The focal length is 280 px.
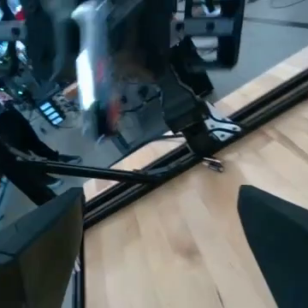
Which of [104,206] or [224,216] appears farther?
[104,206]

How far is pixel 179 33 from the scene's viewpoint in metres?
0.188

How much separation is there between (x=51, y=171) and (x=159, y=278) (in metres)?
0.298

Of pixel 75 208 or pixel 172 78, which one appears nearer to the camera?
pixel 75 208

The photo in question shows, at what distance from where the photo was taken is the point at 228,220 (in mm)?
494

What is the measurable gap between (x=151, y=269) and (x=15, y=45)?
428mm

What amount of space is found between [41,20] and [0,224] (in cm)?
312.9

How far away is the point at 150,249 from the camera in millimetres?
529

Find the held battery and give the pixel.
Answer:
(88,60)

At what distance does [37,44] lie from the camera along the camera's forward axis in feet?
0.522

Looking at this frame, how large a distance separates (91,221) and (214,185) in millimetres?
303

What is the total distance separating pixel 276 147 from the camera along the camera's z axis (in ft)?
1.854

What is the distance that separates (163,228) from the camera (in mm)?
552

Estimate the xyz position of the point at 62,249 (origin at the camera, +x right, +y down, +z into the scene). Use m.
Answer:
(-0.028, 0.029, 0.083)

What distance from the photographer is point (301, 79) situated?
664mm

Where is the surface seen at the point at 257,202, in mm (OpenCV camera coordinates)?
(34, 16, 95)

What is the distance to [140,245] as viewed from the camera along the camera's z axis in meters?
0.546

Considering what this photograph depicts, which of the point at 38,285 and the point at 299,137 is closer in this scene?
the point at 38,285
